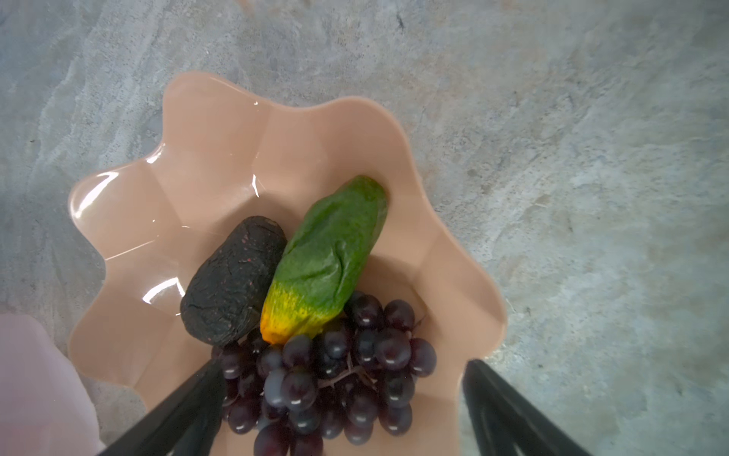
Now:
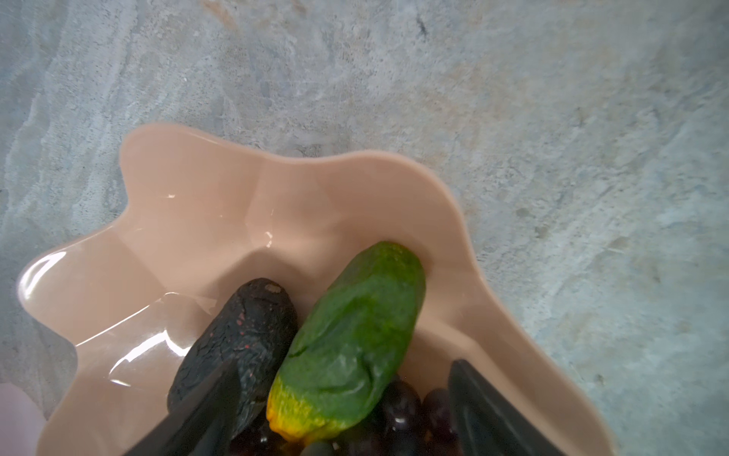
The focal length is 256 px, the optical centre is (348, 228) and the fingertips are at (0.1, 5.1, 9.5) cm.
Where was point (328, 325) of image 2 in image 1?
[313, 223]
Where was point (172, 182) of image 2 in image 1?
[199, 125]
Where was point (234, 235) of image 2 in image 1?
[241, 178]
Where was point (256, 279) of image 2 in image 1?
[258, 216]
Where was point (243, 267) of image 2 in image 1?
[246, 208]
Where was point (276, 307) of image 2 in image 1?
[273, 234]
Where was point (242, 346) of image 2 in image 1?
[245, 259]
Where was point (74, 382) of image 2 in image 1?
[101, 291]
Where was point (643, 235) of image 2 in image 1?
[561, 193]
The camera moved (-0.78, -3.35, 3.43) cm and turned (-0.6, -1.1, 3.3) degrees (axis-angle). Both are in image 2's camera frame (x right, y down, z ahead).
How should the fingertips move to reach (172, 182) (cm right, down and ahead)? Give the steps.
Match in image 1: (199, 125)
Lens distortion: small, but non-square pixels can throw off triangulation
Depth by eye ≈ 11.4 cm
Right of the camera ≈ -7.8 cm
Down from the camera ≈ -1.9 cm
Offset = (right, down, depth) - fingertips = (-7.8, -1.9, 11.4) - (0.1, 5.1, 9.5) = (-7.9, -7.0, 1.9) cm
If I closed now, would that point be between the fingertips? no
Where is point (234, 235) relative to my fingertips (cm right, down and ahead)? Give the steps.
Match in image 1: (241, 178)
Lens distortion: small, but non-square pixels can throw off triangulation
Depth by eye ≈ 14.0 cm
Right of the camera = (x - centre x) · depth / focal length = (234 - 348) · 14.0 / 256 = -6.2 cm
Down from the camera = (y - centre y) · depth / focal length = (235 - 228) · 14.0 / 256 = 0.4 cm
Offset = (right, down, depth) - fingertips = (-6.2, 0.4, 14.0) - (0.1, 5.1, 9.5) = (-6.3, -4.7, 4.5) cm
If I closed now, would that point be between the fingertips? no
